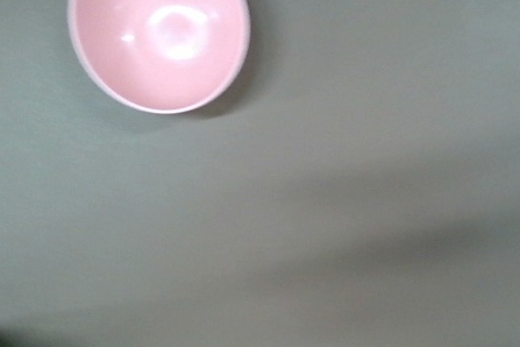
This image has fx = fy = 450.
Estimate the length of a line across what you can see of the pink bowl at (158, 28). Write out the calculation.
Actual span ≈ 13.9 cm
Edges: (69, 32), (249, 32)
Apparent span = 249 - 69 = 180 px
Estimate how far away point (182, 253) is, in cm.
45.1
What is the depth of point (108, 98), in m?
0.411
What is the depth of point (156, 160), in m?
0.428
